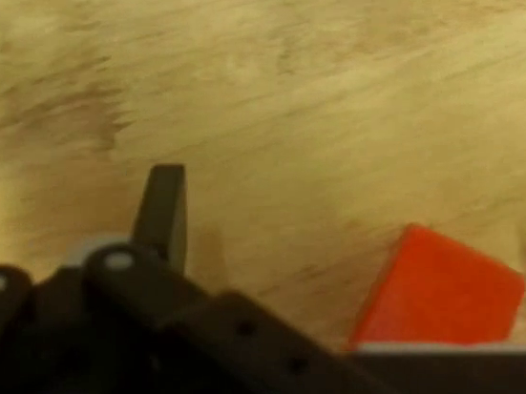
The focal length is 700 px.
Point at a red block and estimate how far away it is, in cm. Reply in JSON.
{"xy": [446, 296], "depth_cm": 17.9}
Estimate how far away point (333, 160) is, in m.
0.197
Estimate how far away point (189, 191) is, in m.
0.196
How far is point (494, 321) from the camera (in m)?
0.177
